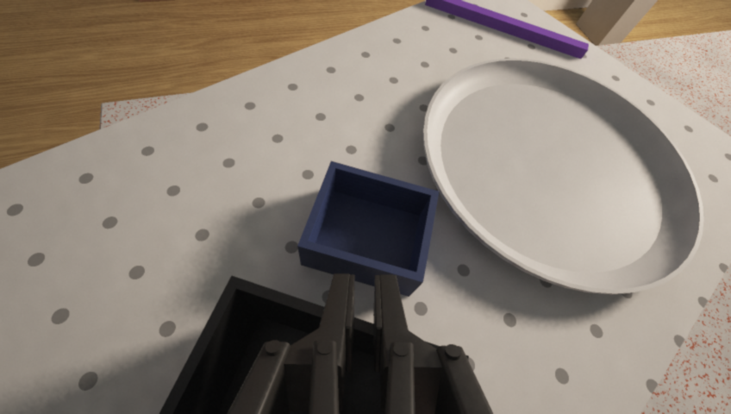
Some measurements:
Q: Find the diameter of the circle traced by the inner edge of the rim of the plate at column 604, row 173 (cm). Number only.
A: 23.1
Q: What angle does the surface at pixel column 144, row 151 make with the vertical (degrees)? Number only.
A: 90
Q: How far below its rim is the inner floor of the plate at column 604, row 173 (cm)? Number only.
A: 1.5
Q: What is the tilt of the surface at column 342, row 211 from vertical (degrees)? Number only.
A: 90
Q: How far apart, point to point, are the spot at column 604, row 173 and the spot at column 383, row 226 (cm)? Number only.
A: 21.0
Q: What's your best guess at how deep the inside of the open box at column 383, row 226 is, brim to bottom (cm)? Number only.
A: 3.1
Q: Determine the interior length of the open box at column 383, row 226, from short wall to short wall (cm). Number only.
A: 6.8
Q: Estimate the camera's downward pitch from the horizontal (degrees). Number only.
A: 61
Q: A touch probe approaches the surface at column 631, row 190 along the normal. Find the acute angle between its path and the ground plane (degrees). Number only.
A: 90
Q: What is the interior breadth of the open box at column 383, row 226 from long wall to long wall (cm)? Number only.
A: 5.6
